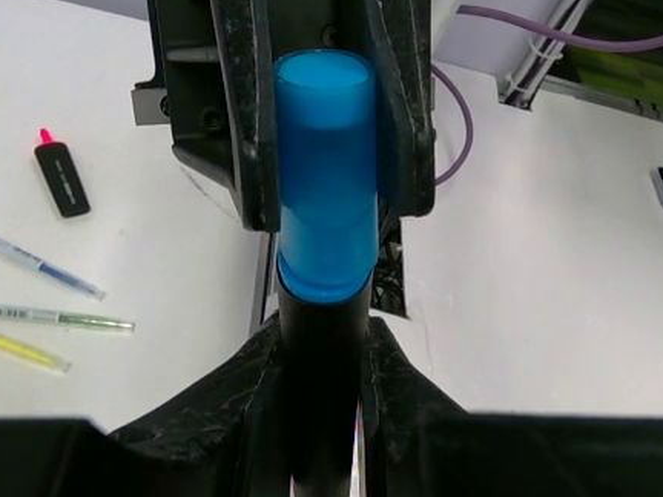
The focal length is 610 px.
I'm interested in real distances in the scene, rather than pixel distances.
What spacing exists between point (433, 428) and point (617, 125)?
0.900 metres

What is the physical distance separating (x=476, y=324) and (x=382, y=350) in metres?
0.468

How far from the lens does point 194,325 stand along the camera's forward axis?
48.7 centimetres

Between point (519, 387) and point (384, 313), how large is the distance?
0.455 feet

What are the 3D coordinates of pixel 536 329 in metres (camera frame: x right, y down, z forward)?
(0.199, 0.078, 0.578)

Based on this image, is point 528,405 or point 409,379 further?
point 528,405

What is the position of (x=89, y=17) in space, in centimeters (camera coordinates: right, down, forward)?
(-26.8, -25.7, 67.9)

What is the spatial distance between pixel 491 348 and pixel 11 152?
46.7 centimetres

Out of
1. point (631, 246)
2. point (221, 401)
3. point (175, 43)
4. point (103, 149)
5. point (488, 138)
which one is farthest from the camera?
point (488, 138)

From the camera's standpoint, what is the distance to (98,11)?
0.688m

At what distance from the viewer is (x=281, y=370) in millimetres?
106

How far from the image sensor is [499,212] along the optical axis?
0.661 metres

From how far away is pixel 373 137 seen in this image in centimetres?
9.1

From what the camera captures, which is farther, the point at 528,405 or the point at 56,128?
the point at 56,128

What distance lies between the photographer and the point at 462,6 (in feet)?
2.277

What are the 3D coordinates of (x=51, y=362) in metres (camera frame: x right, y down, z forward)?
(-0.202, 0.083, 0.438)

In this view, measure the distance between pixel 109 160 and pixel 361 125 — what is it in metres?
0.525

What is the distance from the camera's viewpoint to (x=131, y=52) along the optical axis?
0.660 m

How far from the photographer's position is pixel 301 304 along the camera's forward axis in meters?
0.104

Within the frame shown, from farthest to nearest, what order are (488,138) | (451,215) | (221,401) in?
(488,138) → (451,215) → (221,401)

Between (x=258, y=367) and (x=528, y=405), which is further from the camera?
(x=528, y=405)

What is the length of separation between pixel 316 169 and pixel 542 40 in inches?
28.36

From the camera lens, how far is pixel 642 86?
8.487 ft
